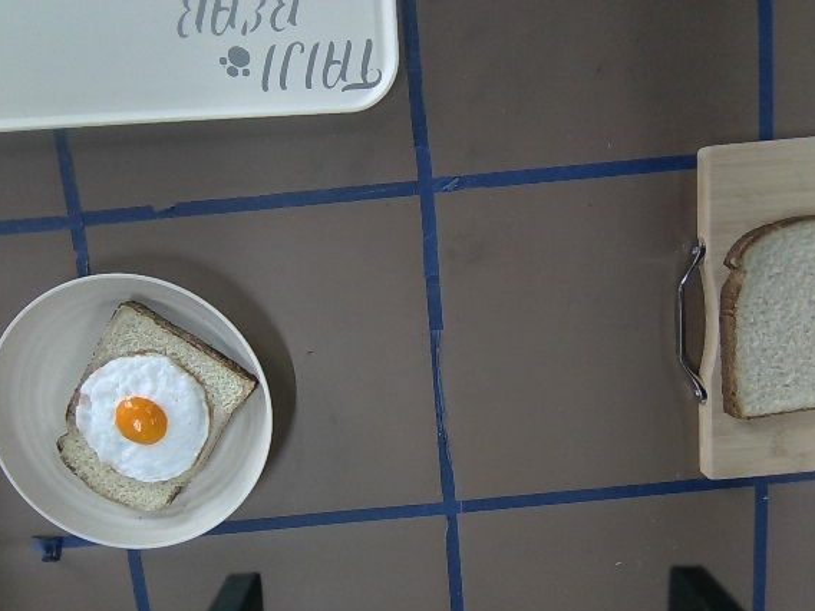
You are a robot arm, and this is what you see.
With the camera unmoved, the horizontal direction the bread seen at (137, 330) must move in to be centred is right.
The plate seen at (40, 357) reaches the bread seen at (137, 330) after moving, by the camera's directions, 75 mm right, 19 mm up and 15 mm back.
